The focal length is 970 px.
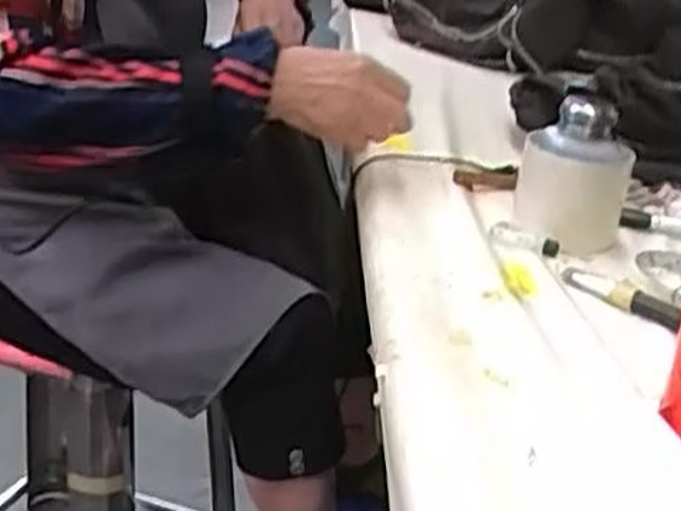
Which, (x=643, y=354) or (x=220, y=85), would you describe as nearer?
(x=643, y=354)

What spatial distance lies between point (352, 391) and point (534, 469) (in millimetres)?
571

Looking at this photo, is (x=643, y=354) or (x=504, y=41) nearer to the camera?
(x=643, y=354)

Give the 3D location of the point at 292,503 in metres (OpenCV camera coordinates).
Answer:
(-0.048, 0.248, 0.972)

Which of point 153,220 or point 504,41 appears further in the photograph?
point 504,41

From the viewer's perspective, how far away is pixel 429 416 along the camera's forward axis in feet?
1.558

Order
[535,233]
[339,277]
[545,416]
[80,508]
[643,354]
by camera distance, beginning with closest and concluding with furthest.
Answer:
[545,416]
[643,354]
[535,233]
[339,277]
[80,508]

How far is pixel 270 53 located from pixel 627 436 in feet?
1.396

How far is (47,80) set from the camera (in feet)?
2.482

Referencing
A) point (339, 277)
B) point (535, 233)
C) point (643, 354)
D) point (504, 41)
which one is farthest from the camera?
point (504, 41)

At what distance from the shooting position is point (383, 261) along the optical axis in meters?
0.667

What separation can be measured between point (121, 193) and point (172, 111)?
0.485ft

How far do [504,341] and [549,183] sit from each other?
18.8 centimetres

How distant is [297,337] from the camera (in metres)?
0.924

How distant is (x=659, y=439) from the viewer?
482 millimetres

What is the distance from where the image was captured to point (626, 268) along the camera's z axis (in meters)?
0.689

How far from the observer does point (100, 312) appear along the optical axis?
0.935m

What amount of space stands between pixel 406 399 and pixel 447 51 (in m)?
0.986

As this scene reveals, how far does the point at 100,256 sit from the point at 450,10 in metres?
0.705

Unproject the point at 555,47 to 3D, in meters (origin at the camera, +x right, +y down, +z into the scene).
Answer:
(0.291, -0.282, 1.320)

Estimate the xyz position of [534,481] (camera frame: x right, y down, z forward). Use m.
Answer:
(0.087, 0.101, 0.436)

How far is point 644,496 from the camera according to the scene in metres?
0.419

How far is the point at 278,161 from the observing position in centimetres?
81.8
